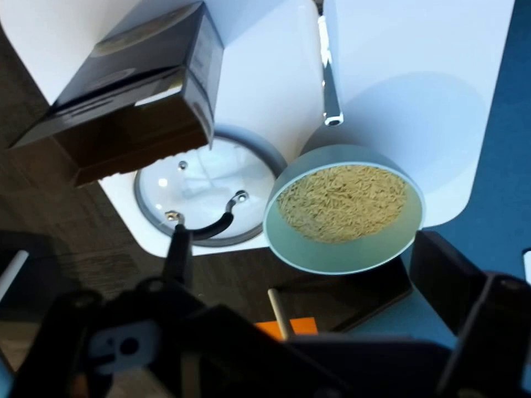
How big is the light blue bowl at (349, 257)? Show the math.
Real size ≈ 15.0 cm
Edge pixels: (267, 204), (423, 215)
Apparent size = sqrt((423 - 267)^2 + (215 - 204)^2) = 156 px
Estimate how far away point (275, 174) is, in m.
0.447
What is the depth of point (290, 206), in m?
0.434
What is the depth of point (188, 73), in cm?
23.0
